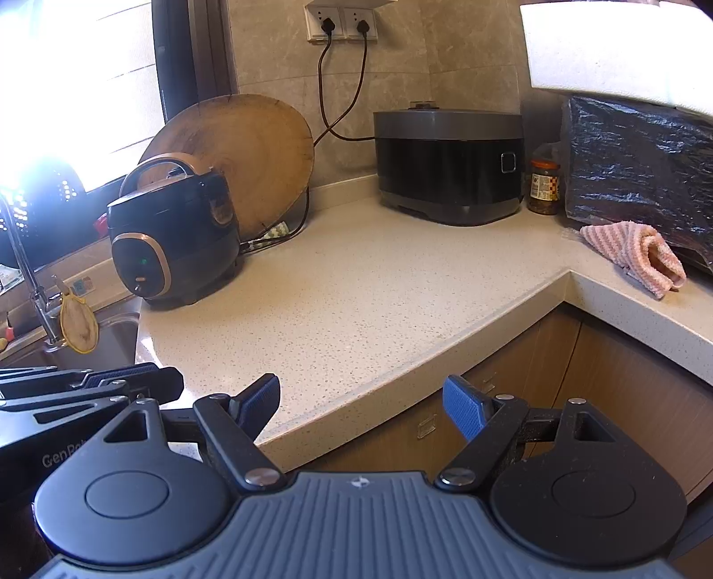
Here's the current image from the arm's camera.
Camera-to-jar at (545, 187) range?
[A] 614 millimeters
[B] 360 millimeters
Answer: A
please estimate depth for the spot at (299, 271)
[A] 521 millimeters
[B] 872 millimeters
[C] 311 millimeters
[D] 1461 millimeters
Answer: A
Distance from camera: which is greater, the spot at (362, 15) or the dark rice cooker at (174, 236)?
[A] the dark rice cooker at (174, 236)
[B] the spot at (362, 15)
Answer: B
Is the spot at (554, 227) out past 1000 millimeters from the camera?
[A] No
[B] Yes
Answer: A
